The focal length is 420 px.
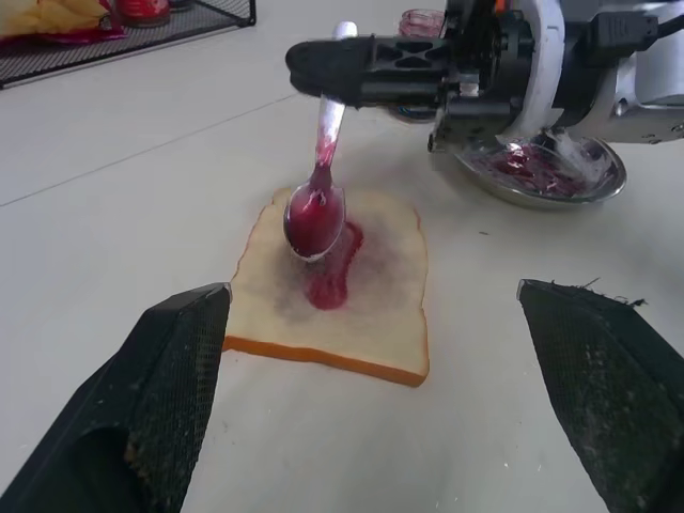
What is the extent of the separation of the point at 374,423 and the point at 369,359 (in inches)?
1.11

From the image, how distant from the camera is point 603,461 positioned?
7.1 cm

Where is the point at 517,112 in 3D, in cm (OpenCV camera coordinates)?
(8.0, -6.7, 19.0)

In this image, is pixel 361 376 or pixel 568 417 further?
pixel 361 376

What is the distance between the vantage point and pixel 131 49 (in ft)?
1.41

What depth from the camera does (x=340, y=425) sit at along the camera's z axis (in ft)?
0.61

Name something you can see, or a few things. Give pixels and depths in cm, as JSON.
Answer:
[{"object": "spoon", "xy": [317, 204], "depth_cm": 19.4}]

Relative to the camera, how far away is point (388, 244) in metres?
0.25

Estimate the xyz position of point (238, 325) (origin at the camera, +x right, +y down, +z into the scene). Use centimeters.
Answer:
(-4.9, 3.2, 20.5)

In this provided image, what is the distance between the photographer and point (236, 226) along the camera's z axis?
0.27 meters

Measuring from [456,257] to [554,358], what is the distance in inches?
7.21

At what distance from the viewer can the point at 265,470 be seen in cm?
17.0

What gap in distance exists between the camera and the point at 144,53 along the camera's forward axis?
42.9 cm

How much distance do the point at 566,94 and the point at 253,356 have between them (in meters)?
0.19

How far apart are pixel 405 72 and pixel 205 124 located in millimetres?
207

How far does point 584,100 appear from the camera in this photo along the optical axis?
19.5cm

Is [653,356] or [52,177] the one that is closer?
[653,356]

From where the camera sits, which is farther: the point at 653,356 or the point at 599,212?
the point at 599,212
